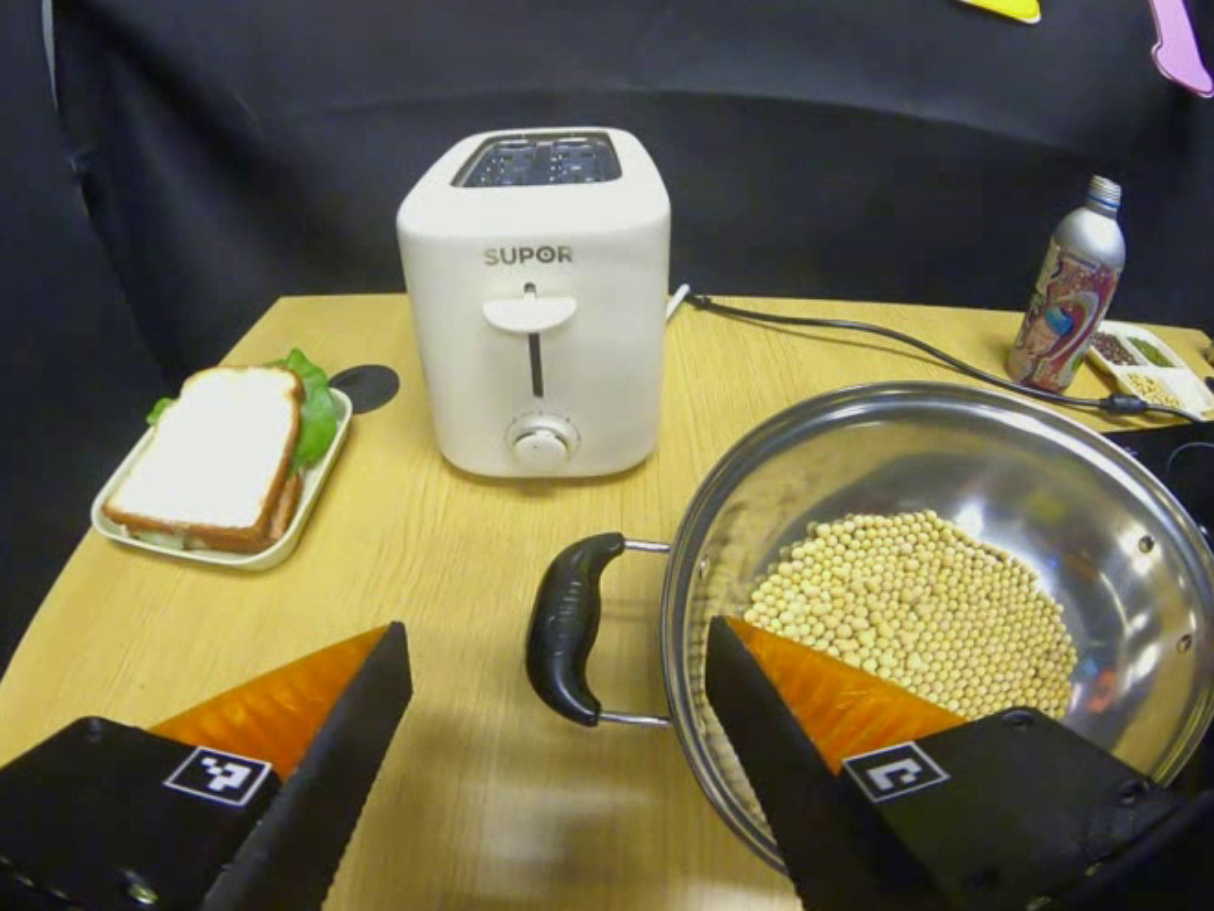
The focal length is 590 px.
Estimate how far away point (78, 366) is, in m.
0.500
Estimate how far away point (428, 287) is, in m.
0.232
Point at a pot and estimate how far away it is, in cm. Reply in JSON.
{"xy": [957, 489], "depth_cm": 25.0}
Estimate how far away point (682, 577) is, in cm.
17.2
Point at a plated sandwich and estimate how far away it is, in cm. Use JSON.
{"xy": [223, 461], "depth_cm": 26.1}
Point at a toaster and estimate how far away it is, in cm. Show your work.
Pixel: (535, 302)
Endpoints: (412, 302), (665, 302)
Span in pixels = 665 - 412 = 253 px
True span ≈ 10.6 cm
Distance = focal length · true span / span in pixels = 590 · 10.6 / 253 = 24.7 cm
